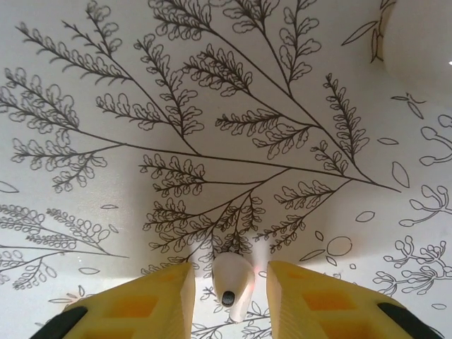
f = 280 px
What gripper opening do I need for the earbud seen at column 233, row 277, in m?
I'd say 0.014 metres.
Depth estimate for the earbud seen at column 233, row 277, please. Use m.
Looks like 0.091 metres.
